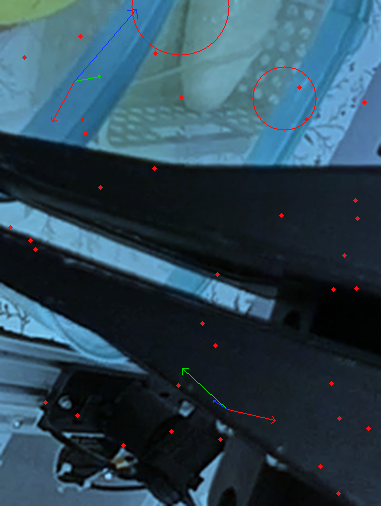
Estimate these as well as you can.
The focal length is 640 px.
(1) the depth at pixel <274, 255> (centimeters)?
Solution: 8.1 cm.
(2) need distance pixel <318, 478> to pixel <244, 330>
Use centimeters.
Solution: 2.1 cm.
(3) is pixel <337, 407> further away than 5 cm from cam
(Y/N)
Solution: Y.
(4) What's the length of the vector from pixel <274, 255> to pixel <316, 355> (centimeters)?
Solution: 1.4 cm.
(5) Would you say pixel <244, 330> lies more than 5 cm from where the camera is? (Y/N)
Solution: Y.
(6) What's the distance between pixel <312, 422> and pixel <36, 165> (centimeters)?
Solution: 4.8 cm.
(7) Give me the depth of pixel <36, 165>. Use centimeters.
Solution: 8.3 cm.
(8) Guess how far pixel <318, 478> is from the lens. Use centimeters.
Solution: 7.6 cm.
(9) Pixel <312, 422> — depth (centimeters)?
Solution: 7.6 cm.
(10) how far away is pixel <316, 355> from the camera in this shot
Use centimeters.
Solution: 7.7 cm.
